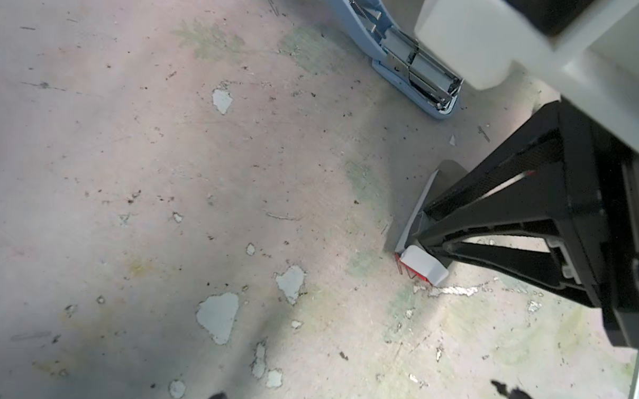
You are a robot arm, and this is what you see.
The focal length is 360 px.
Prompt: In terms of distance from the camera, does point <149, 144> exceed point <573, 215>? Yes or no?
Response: Yes.

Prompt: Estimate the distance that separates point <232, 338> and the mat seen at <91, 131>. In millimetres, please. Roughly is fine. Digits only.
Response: 109

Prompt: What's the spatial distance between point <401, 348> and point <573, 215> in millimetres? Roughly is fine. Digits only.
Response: 113

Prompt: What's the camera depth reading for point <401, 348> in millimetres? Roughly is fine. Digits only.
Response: 186

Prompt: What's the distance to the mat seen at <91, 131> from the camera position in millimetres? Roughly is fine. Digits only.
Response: 178

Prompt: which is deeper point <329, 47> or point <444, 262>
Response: point <329, 47>

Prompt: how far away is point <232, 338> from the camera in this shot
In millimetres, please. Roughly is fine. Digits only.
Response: 171

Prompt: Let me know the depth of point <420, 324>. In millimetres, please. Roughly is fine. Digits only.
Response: 190

